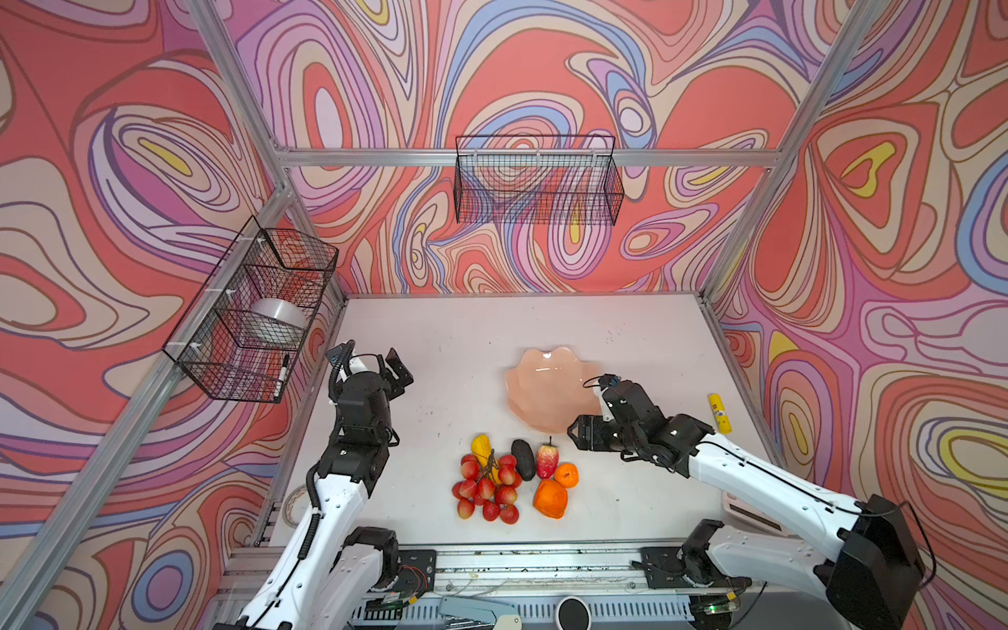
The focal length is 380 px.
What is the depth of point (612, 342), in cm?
112.9
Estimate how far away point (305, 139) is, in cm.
90.1
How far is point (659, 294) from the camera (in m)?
1.277
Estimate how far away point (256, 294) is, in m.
0.819
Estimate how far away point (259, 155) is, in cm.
88.4
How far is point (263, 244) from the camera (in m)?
0.834
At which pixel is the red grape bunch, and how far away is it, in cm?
(479, 485), 79.1 cm
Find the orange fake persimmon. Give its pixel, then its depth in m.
(550, 495), 0.783 m
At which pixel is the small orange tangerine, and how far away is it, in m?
(566, 473), 0.832 m
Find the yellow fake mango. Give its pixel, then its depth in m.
(481, 444), 0.871 m
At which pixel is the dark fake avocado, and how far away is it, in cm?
(526, 463), 84.5 cm
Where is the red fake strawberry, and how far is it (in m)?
(547, 455), 0.850 m
